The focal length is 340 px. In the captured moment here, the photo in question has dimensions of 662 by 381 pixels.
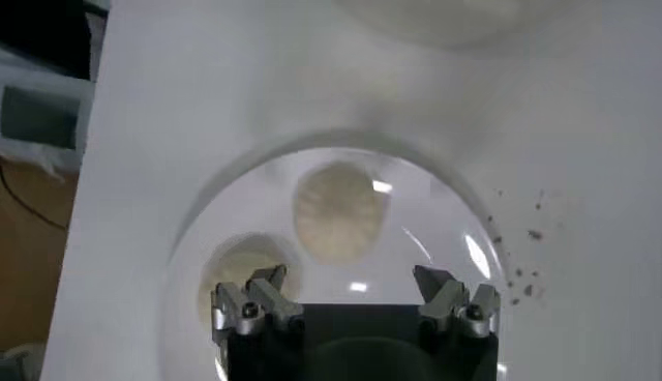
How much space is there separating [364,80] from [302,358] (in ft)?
0.900

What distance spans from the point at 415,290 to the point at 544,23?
1.019 ft

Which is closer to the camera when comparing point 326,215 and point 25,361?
point 326,215

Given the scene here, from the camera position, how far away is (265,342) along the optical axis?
14.0 cm

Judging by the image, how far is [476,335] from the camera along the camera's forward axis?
0.484 ft

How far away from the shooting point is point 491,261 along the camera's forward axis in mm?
318

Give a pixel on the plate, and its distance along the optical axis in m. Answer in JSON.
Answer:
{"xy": [192, 310], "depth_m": 0.300}

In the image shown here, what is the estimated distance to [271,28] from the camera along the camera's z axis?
1.086ft

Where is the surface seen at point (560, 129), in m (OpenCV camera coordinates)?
(0.236, -0.065, 0.352)

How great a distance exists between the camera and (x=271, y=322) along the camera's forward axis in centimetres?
15.3

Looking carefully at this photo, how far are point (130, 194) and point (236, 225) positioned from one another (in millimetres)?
105

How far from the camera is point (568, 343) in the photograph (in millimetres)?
343

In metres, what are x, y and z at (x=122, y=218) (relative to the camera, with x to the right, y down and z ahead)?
(-0.196, 0.025, 0.311)

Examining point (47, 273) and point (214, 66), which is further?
point (47, 273)

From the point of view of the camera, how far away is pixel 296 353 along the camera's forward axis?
0.133 m

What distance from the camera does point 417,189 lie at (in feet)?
1.033

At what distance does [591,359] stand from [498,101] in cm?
28.1

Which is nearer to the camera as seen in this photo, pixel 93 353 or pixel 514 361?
pixel 93 353
